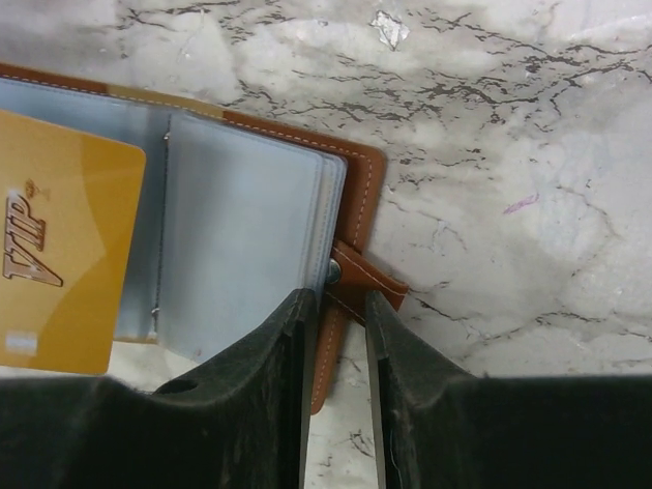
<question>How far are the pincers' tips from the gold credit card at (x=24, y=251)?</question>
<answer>9.4 cm</answer>
